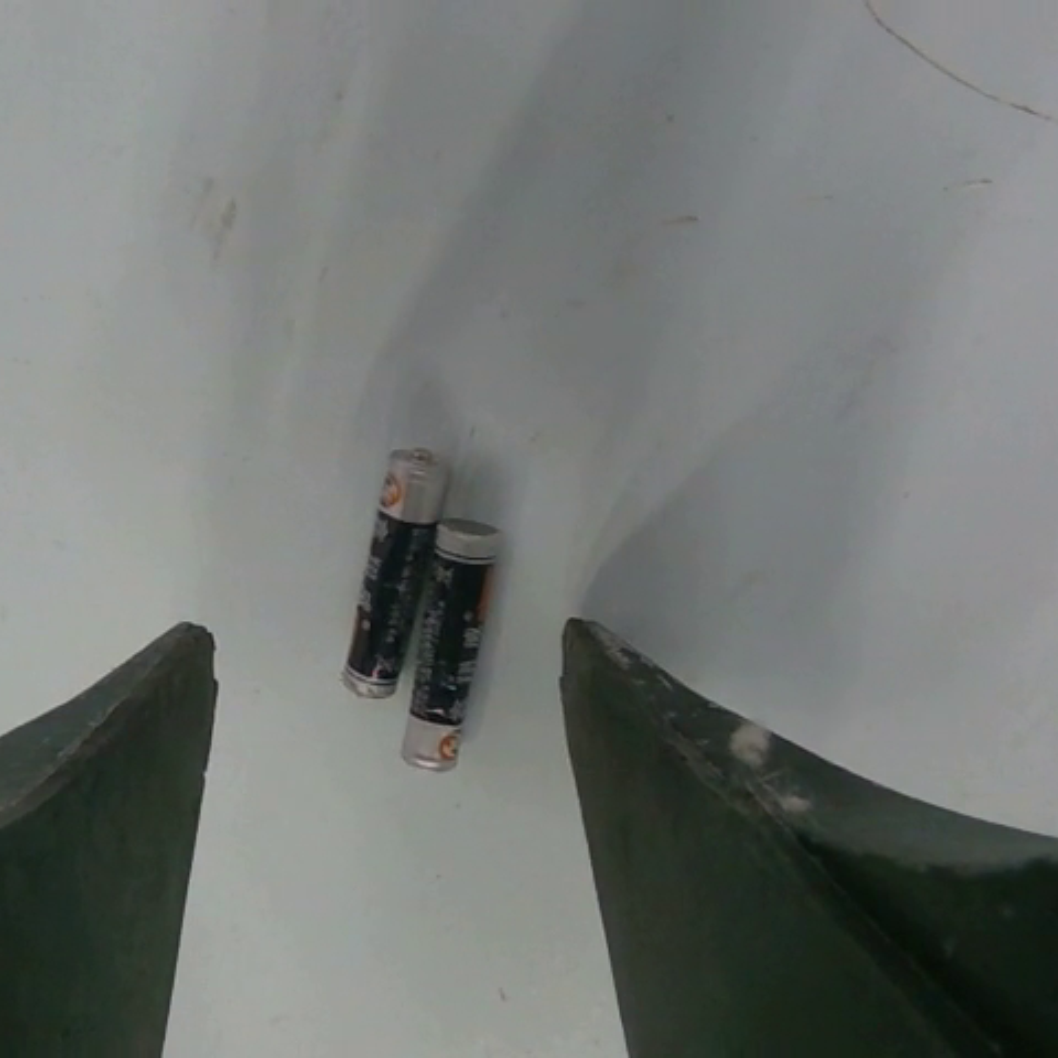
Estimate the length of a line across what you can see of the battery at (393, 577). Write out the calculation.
Actual size ≈ 4.3 cm
Endpoints: (368, 698), (422, 447)
Size in the image = √((422 − 368)² + (698 − 447)²) = 257 px
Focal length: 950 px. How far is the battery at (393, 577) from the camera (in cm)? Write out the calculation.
Distance from the camera = focal length × actual size / size in the image = 950 × 4.3 / 257 = 15.9 cm
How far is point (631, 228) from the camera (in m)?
0.13
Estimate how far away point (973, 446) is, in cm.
11.8
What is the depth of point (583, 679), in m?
0.13
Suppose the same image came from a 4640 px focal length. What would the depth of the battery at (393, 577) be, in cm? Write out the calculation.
Distance from the camera = focal length × actual size / size in the image = 4640 × 4.3 / 257 = 77.6 cm
